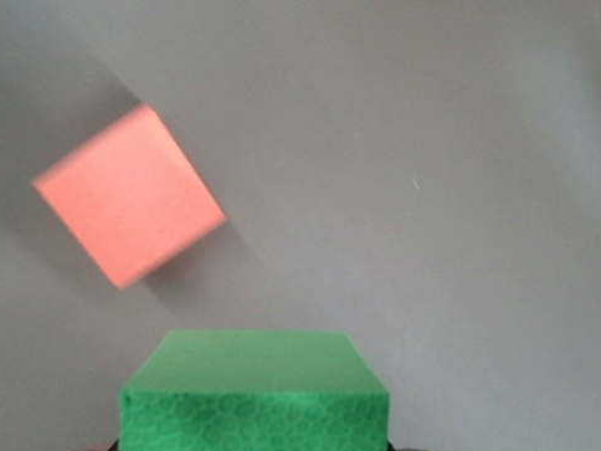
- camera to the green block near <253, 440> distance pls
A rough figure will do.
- 10cm
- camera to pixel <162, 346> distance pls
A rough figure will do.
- 13cm
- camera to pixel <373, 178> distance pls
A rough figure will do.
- 31cm
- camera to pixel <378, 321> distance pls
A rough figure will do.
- 32cm
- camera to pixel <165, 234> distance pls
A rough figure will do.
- 22cm
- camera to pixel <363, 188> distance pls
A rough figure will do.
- 30cm
